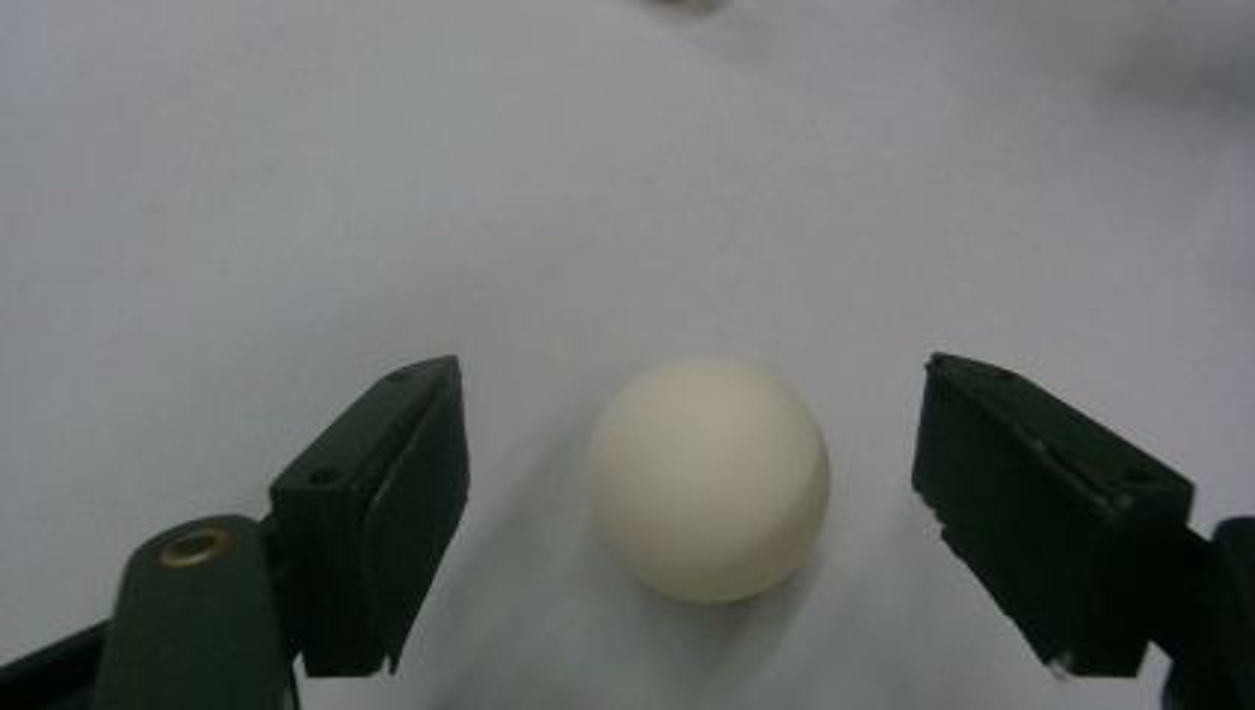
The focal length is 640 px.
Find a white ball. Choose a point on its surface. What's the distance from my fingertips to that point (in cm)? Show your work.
Where the fingertips would meet: at (686, 392), depth ≈ 11.2 cm
White ball: at (708, 454), depth ≈ 9.2 cm
Forward = object depth - fingertip depth = 9.2 - 11.2 = -2.0 cm
Right of the fingertips ≈ 0.1 cm
Down from the fingertips ≈ 0.8 cm
Total distance = √(forward² + right² + down²) = √((-2.0)² + 0.1² + 0.8²) = 2.2 cm
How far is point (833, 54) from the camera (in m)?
0.244
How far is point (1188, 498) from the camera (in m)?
0.061
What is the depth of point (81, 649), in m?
0.058
